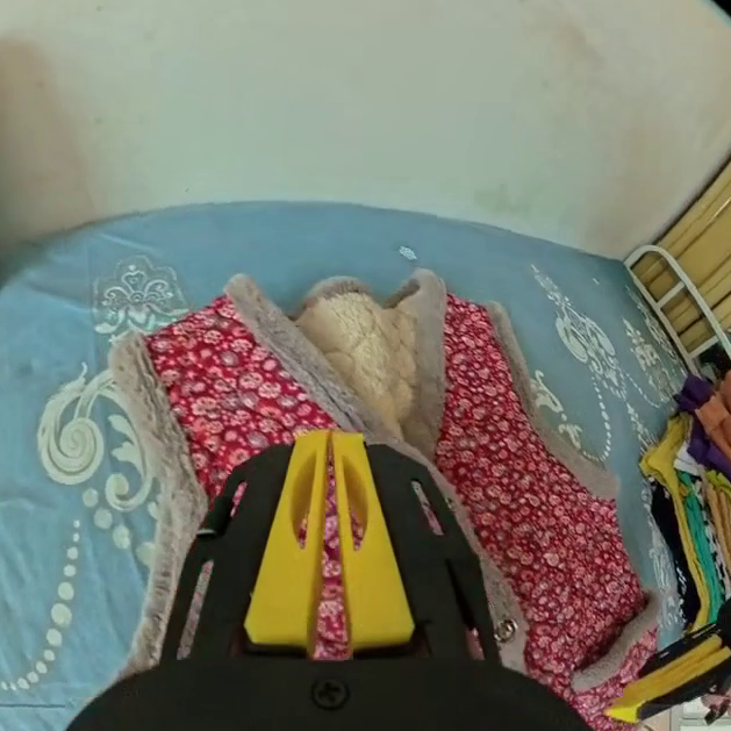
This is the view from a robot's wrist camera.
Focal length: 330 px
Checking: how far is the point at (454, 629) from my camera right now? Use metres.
0.052 m
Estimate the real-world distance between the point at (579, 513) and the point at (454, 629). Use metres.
0.342 m
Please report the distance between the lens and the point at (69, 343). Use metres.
0.245 m
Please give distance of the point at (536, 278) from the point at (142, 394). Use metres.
0.716 m
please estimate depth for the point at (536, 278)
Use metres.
0.649 m
